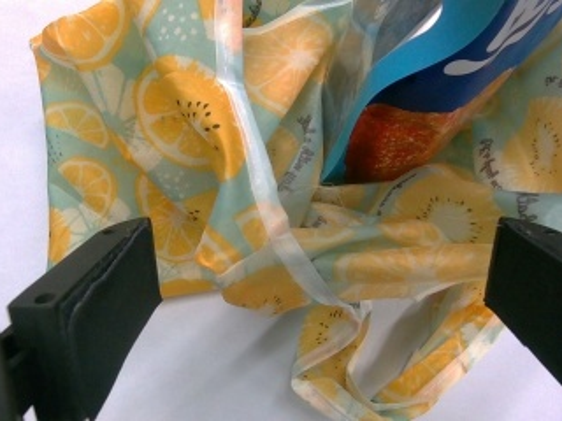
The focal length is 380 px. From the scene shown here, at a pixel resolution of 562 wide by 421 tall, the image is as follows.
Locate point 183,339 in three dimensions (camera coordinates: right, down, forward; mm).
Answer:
(-47, 62, 183)

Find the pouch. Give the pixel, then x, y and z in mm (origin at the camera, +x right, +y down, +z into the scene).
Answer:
(475, 53), at (52, -42, 100)

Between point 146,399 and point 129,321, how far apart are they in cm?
11.5

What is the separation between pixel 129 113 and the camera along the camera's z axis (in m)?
0.14

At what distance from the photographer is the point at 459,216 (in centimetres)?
14.0

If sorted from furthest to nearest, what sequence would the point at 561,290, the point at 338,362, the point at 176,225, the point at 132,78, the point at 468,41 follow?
the point at 176,225 > the point at 338,362 > the point at 132,78 > the point at 468,41 > the point at 561,290

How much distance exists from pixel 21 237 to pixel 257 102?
144 millimetres

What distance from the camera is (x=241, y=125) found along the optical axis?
10.7 cm

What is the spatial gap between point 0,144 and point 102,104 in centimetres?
10.2

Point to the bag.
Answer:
(176, 114)

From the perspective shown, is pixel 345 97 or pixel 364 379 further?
pixel 364 379

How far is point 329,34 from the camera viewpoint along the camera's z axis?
144 mm

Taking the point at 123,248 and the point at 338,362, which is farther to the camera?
the point at 338,362

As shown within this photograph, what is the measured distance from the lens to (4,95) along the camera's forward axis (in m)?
0.21

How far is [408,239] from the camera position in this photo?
0.11 m

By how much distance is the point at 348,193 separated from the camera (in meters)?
0.18

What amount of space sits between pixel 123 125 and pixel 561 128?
0.616ft

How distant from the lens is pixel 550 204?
10.1 centimetres

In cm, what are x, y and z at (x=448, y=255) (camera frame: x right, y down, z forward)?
(4.6, 1.2, 10.3)
